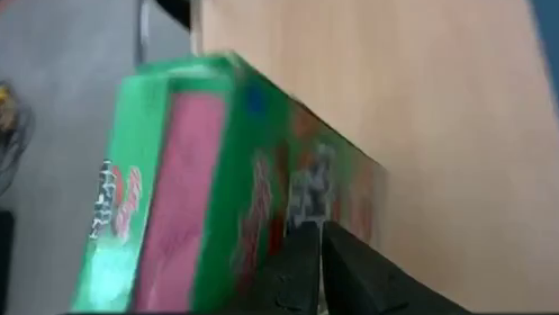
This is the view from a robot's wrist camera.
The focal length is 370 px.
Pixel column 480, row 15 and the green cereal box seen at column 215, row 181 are 16.9 cm apart.
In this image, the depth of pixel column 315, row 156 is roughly 11.4 cm.
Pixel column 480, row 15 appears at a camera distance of 17.7 cm.
